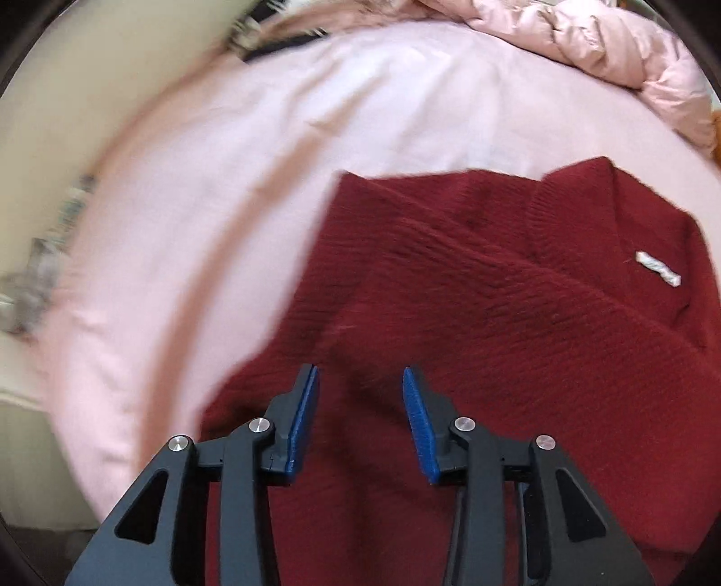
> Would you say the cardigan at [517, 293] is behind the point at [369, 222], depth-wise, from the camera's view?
no
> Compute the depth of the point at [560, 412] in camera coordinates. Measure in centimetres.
10.4
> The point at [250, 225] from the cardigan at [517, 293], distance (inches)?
7.7
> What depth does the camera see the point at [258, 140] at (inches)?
10.2
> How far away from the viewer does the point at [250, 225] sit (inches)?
8.1
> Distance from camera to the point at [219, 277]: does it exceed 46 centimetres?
no
